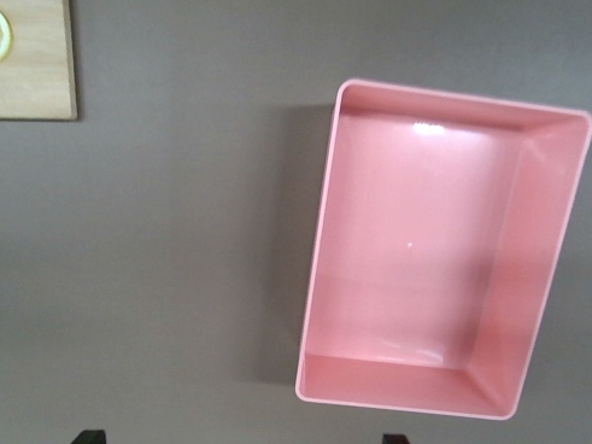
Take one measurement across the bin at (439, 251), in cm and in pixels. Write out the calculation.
Real size ≈ 25.1 cm
Edges: (316, 238), (553, 271)
Size in the image = √((553 − 316)² + (271 − 238)²) = 239 px
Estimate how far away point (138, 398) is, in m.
0.597
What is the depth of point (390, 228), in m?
0.550
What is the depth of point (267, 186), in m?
0.535
